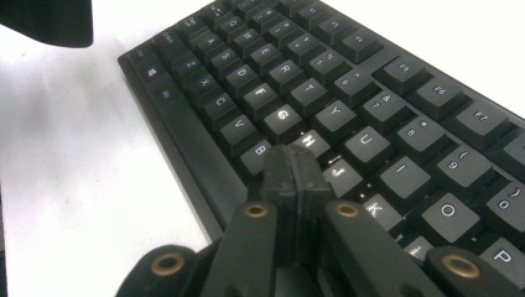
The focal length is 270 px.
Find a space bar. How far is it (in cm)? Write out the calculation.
Position in the image: (216, 177)
Opposite edges: (189, 171), (220, 153)
Size in pixels = sqrt((220 - 189)**2 + (171 - 153)**2) = 36 px
Physical size ~ 1.6 cm
Distance = focal length * physical size / size in pixels = 270 * 1.6 / 36 = 12.0 cm
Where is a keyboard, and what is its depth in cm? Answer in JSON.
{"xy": [265, 74], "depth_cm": 14.5}
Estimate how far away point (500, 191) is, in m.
0.09
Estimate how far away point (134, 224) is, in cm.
13.3
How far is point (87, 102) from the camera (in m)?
0.19
